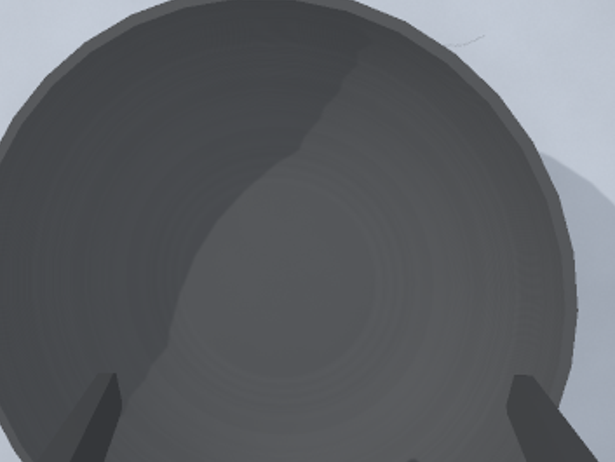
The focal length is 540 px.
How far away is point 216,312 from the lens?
191 mm

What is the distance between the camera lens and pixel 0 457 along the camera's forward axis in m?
0.210

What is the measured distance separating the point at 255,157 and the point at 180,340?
71 mm

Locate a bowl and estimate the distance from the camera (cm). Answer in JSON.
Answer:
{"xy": [272, 288], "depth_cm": 18.8}

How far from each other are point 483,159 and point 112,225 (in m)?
0.122

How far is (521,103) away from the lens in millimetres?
177

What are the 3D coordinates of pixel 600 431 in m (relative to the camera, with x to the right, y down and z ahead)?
(0.100, 0.068, 0.183)

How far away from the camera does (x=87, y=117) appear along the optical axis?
0.162 meters

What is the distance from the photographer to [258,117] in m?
0.177

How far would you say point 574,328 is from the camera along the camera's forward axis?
0.446ft

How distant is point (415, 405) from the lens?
175 mm

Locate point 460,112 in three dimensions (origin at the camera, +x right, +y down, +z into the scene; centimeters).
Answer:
(4.1, -3.2, 14.6)

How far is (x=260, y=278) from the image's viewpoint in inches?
7.40
